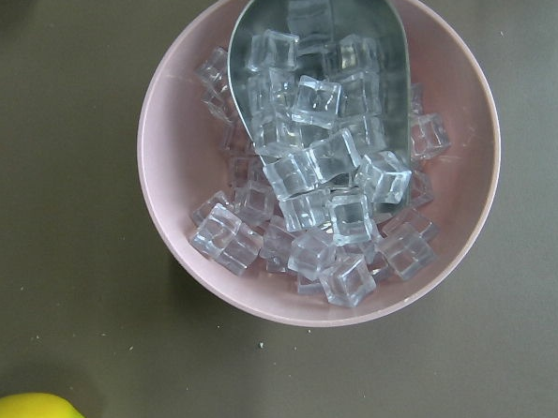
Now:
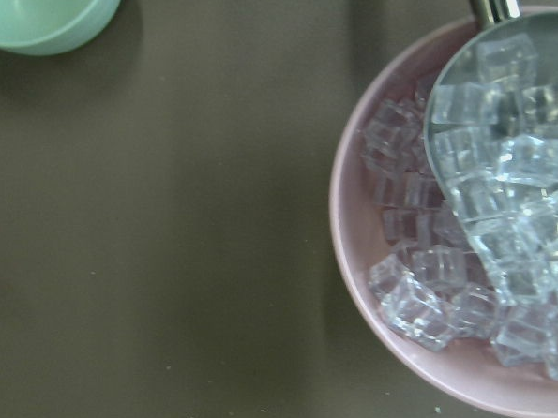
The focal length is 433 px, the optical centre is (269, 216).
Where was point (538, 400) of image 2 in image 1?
[305, 313]
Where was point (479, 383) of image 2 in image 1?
[263, 299]
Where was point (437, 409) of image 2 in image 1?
[261, 344]
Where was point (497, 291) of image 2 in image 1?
[285, 218]
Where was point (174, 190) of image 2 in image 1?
[50, 126]
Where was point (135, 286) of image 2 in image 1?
[1, 210]
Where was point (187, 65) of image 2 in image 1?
[76, 15]
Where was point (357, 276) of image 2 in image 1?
[168, 196]
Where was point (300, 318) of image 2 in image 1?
[149, 252]
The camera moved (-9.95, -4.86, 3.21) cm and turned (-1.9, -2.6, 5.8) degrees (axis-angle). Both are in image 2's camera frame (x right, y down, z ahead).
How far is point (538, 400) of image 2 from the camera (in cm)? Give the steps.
Match in image 1: (305, 313)
Lens distortion: small
Corrected for the turn = (305, 313) rotated by (1.9, 2.6, -5.8) degrees = (333, 293)
Disparity in x = 333 - 538 = -205 px
Pixels from centre = 333 - 269 = 64 px
Depth = (focal length * move right - pixels from centre * move ahead) / disparity = (433 * (-9.95) - 64 * 3.21) / (-205) = (-4308.35 - 205.44) / (-205) = -4513.79 / (-205) = 22.0 cm
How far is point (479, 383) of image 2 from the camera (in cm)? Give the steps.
Match in image 1: (263, 299)
Lens distortion: small
Corrected for the turn = (263, 299) rotated by (1.9, 2.6, -5.8) degrees = (290, 283)
Disparity in x = 290 - 479 = -189 px
Pixels from centre = 290 - 269 = 21 px
Depth = (focal length * move right - pixels from centre * move ahead) / disparity = (433 * (-9.95) - 21 * 3.21) / (-189) = (-4308.35 - 67.41) / (-189) = -4375.76 / (-189) = 23.2 cm
